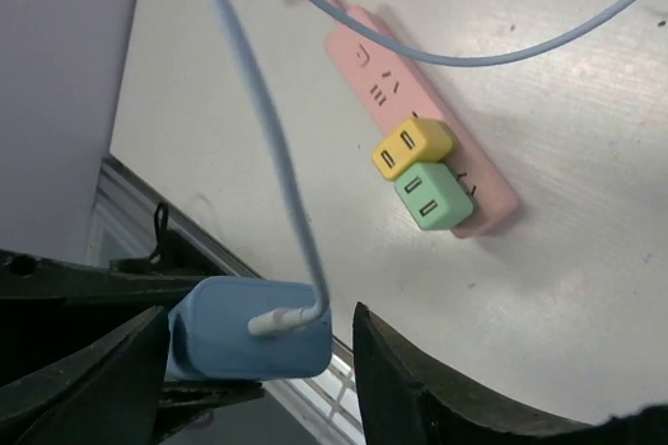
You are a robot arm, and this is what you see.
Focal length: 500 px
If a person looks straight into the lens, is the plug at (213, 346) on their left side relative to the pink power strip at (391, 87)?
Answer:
No
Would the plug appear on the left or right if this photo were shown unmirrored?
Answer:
Left
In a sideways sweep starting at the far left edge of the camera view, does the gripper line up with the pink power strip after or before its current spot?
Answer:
After
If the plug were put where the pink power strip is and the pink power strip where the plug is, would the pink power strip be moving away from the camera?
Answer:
No
